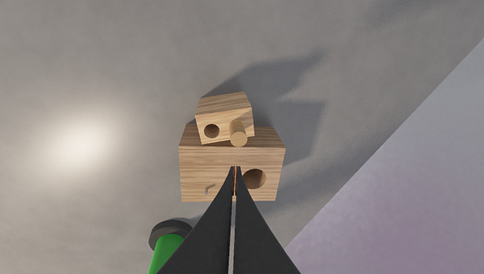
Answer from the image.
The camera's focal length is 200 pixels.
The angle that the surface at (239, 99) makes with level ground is 90°.
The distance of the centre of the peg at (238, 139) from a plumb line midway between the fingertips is 0.8 centimetres.
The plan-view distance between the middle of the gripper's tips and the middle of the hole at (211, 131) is 2.3 centimetres.
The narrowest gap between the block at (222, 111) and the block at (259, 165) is 0.4 centimetres.
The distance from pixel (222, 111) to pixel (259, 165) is 9.7 centimetres.
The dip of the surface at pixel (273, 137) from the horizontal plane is 90°.
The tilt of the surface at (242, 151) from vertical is 90°.
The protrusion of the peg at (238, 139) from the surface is 3.6 centimetres.
